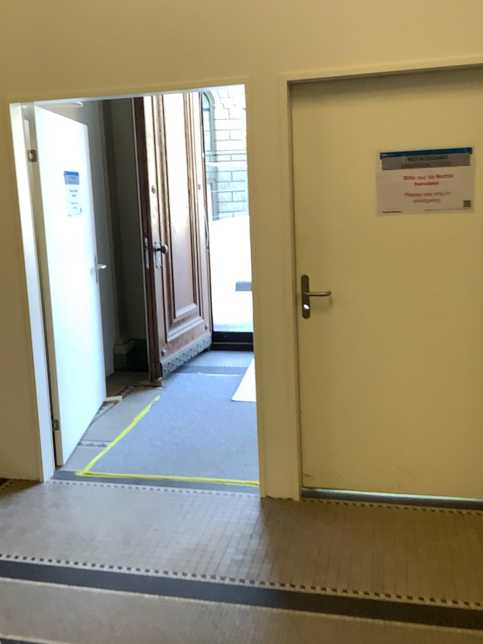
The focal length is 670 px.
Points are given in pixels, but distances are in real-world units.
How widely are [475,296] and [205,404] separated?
7.41 ft

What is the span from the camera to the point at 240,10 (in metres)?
2.98

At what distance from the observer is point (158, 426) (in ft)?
14.5

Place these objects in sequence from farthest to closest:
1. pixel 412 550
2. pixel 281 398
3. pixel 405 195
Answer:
1. pixel 281 398
2. pixel 405 195
3. pixel 412 550

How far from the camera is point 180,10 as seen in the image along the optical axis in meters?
3.03

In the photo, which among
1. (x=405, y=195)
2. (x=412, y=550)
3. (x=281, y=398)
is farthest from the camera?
(x=281, y=398)

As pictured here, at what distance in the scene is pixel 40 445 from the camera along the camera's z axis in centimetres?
368

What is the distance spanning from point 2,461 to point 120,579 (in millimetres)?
1319

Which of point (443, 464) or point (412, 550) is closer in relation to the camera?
point (412, 550)

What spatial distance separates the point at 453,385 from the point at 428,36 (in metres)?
1.57

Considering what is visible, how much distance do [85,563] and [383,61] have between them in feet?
8.16

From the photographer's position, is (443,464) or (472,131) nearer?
(472,131)

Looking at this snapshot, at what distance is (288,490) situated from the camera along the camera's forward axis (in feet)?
11.2

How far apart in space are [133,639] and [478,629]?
1.19 meters

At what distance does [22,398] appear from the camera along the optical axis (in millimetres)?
3651

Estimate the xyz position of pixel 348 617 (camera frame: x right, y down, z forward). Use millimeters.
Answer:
(382, 1052, 2487)

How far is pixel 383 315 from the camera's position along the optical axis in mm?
3227

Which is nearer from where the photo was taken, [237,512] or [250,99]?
[250,99]

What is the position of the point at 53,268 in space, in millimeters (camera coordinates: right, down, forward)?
(-1054, -302, 3747)

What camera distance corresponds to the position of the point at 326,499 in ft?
11.2

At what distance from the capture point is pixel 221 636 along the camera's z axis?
2.40 metres

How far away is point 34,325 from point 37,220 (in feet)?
1.86

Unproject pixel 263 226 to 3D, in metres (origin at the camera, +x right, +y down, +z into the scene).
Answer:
(0.10, -0.45, 3.15)
